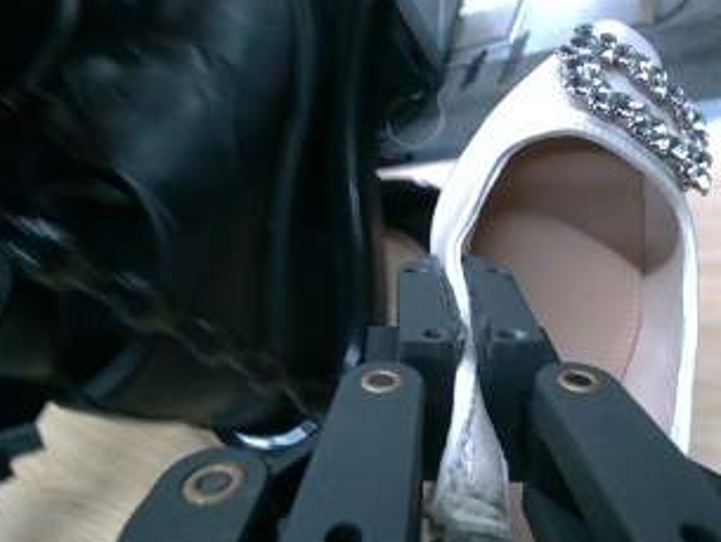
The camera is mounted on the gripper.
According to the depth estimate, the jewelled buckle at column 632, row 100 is 4.5in from the camera.
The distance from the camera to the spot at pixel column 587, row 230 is 6.3in.
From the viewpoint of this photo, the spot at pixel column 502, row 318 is 3.4in away.
